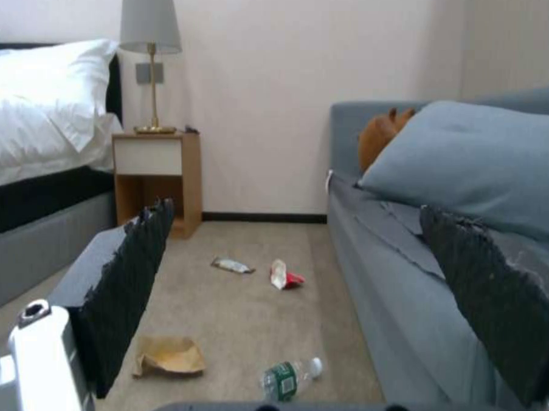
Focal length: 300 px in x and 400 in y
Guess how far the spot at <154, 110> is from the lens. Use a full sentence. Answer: In camera coordinates, the spot at <154, 110> has a depth of 169.7 cm.
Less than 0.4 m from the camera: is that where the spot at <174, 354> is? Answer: No
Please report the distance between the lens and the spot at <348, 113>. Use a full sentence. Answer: Along the camera's viewing axis, the spot at <348, 113> is 172.5 cm out.
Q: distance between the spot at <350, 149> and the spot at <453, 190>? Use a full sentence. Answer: The spot at <453, 190> lies at a distance from the spot at <350, 149> of about 97.2 cm.
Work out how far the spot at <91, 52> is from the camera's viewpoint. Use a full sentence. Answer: The camera sees the spot at <91, 52> at a depth of 171.5 cm.
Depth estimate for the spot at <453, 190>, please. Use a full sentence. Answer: The range from the camera to the spot at <453, 190> is 77.9 cm.
